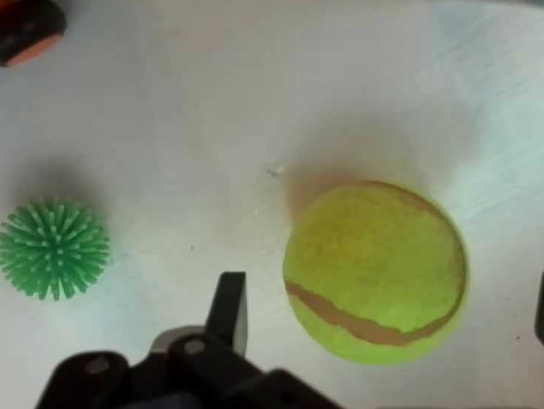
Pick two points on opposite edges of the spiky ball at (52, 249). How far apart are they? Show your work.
Actual span ≈ 3.7 cm
Edge pixels: (52, 198), (52, 300)
Apparent span = 300 - 198 = 102 px
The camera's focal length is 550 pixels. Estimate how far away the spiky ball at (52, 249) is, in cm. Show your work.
Distance from the camera = focal length × actual span / apparent span = 550 × 3.7 / 102 = 20.0 cm
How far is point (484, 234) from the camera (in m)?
0.214
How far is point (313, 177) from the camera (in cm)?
20.6
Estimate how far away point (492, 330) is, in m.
0.232
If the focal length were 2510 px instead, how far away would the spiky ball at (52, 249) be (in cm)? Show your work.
Distance from the camera = focal length × actual span / apparent span = 2510 × 3.7 / 102 = 91.0 cm
